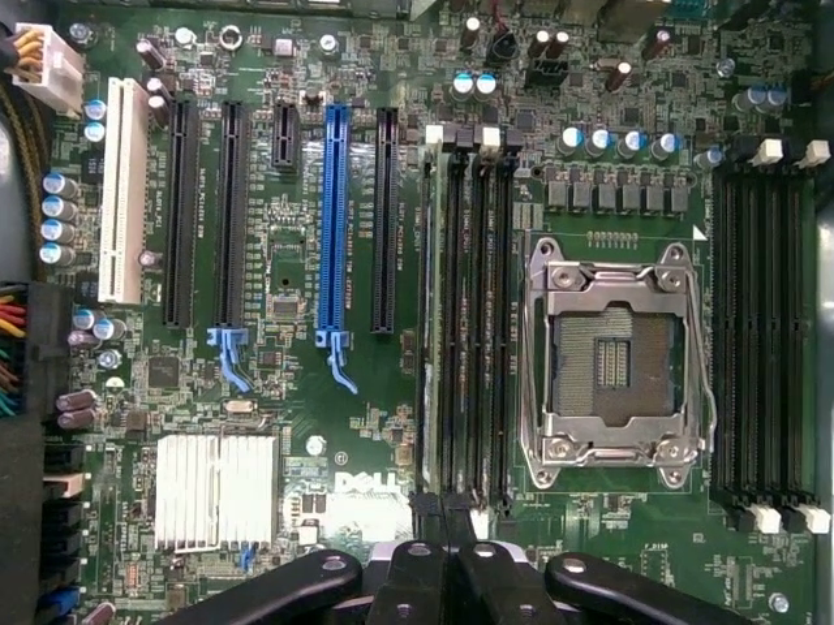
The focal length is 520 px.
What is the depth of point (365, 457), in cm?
20.9
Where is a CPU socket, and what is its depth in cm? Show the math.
Location: (615, 393)
Edge pixels: (617, 263), (617, 466)
Size in pixels = 466 - 263 = 203 px
Real size ≈ 8.4 cm
Distance from the camera = focal length · real size / size in pixels = 520 · 8.4 / 203 = 21.5 cm
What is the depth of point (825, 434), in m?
0.215
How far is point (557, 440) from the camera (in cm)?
20.8
